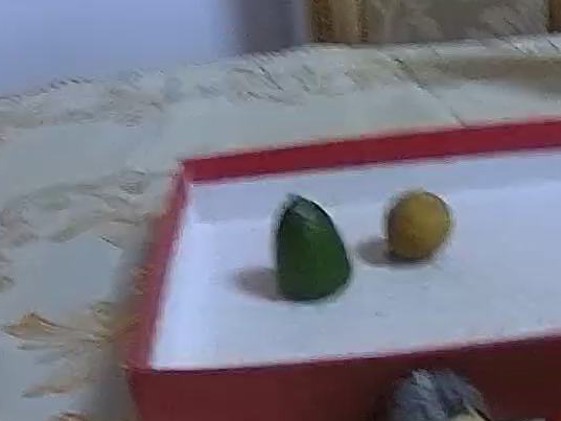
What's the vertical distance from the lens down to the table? Approximately 0.154 m
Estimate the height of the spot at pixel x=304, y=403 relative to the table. Approximately 0.020 m
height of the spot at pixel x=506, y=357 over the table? Approximately 0.029 m
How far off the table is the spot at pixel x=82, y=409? Approximately 0.000 m
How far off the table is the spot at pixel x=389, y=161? Approximately 0.021 m
